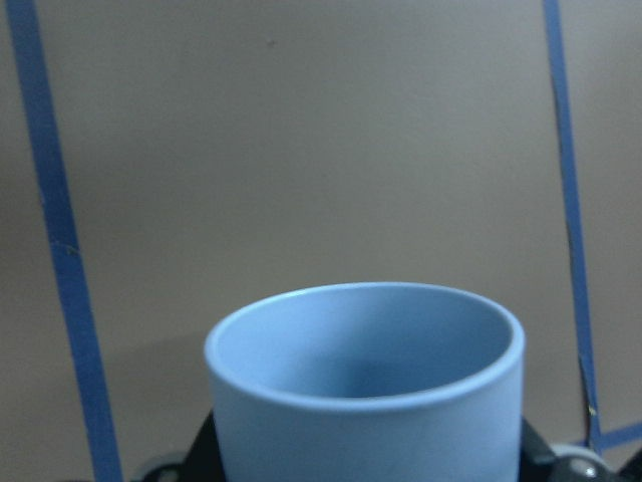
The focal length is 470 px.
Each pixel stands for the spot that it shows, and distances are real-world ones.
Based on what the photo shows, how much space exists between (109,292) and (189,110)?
0.08 meters

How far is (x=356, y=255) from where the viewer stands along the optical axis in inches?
8.31

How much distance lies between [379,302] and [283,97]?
0.321 ft

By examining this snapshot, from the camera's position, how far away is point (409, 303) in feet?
0.52

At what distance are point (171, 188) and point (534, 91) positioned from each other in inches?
7.31

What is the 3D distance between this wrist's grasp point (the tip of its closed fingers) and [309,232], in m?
0.08

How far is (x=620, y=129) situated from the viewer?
10.08 inches

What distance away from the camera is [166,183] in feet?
0.61

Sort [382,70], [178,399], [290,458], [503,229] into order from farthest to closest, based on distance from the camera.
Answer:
[503,229], [382,70], [178,399], [290,458]

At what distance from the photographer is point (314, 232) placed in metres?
0.20

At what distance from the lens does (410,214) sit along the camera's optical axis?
0.718 ft

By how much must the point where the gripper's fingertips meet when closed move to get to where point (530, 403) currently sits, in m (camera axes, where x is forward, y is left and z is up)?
(0.084, -0.097, -0.027)

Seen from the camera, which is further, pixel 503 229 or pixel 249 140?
pixel 503 229

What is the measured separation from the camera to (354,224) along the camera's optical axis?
21.0 centimetres

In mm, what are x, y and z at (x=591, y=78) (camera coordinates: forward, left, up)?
(248, -144, 88)

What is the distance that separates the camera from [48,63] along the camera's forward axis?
17.0cm

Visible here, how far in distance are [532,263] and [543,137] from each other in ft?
0.22

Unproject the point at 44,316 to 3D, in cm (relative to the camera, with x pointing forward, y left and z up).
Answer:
(17.3, 10.4, -2.8)

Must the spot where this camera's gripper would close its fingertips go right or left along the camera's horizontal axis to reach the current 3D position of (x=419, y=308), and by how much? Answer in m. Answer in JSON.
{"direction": "right", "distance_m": 0.021}

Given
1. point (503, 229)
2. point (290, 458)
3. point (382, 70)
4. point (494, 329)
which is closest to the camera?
point (290, 458)

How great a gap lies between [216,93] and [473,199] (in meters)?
0.13

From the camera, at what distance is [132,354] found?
183 mm

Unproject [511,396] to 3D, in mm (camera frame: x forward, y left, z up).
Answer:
(119, -48, -39)

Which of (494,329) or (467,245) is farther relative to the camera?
(467,245)

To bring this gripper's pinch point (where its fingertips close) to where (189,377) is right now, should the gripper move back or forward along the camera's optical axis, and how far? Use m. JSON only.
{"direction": "forward", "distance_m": 0.030}

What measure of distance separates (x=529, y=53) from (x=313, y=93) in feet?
0.39
